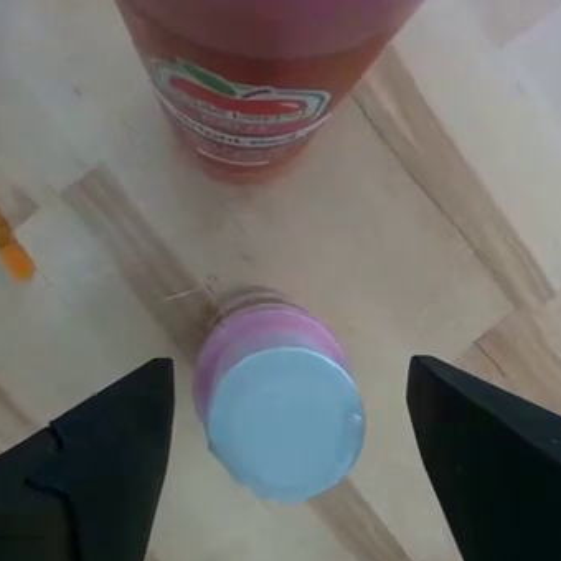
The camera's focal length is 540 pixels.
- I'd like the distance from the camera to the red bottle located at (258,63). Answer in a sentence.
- The red bottle located at (258,63) is at a depth of 66 mm.
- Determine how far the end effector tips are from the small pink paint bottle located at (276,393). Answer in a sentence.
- Measured at the fingertips, my distance to the small pink paint bottle located at (276,393) is 22 mm.
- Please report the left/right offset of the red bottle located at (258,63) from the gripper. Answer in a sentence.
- The side offset from the fingertips to the red bottle located at (258,63) works out to 10 mm to the left.
